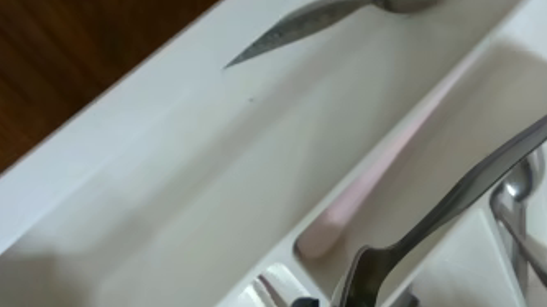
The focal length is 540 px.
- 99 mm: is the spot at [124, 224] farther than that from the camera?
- Yes
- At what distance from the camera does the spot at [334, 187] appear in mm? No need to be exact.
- 217 mm
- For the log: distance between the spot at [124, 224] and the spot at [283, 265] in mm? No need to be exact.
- 67 mm
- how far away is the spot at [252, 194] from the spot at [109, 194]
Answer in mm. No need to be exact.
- 56 mm
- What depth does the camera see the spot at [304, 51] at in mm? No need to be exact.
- 241 mm
